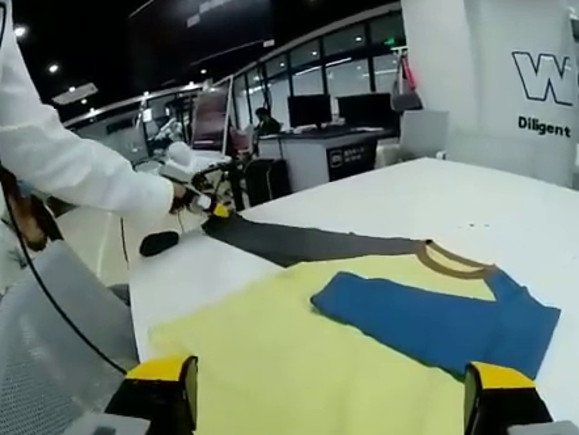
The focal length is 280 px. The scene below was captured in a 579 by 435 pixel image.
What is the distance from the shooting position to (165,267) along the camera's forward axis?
1.593 ft

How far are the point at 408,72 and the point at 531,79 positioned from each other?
1.208 m

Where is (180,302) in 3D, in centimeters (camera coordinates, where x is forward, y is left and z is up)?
(37.8, 16.6, -12.3)

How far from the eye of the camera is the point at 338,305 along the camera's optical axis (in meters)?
0.314

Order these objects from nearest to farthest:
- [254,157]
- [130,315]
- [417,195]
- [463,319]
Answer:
[463,319] → [130,315] → [417,195] → [254,157]

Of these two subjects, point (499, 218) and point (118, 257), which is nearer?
point (499, 218)

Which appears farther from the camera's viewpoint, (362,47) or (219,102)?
(362,47)

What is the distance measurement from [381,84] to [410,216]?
345.2 cm

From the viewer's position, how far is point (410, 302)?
297 mm

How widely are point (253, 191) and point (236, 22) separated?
7.378 feet

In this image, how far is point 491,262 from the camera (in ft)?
1.100

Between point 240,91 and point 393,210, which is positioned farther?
point 240,91

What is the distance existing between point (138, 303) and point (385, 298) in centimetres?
37.5

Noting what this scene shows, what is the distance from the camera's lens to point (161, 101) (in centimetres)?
520.5

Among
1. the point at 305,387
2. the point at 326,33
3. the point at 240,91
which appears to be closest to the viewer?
the point at 305,387

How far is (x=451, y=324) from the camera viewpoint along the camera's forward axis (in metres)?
0.246

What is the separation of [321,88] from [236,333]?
180.74 inches

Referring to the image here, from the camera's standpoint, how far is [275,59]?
4.930 m

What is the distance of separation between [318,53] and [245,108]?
2141 millimetres

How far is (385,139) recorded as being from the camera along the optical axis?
237.1cm

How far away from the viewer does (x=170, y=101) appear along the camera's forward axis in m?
5.247

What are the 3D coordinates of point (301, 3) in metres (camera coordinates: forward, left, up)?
(3.228, -0.075, 3.225)

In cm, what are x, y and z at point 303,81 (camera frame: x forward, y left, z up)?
(455.5, -19.4, 244.7)
